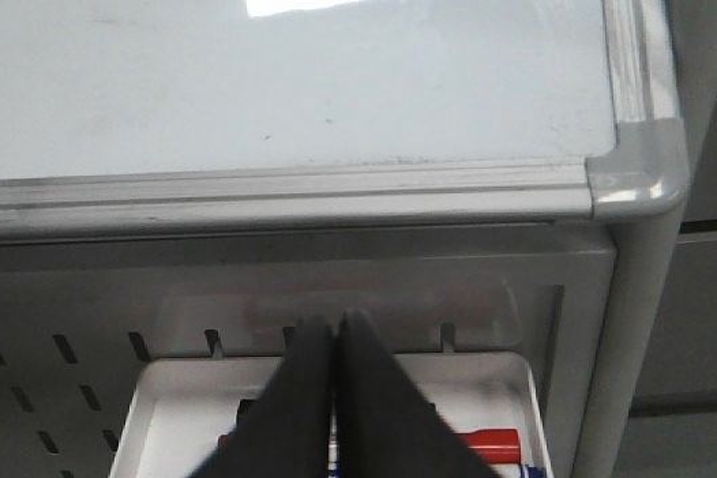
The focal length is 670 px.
<question>How far the fingers are from the marker tray at 173,414?</question>
<answer>roughly 10.3 in</answer>
<question>Please find the distance between the matt grey plastic corner cap at 638,165 and the gripper's fingertips.</question>
<answer>roughly 6.1 in</answer>
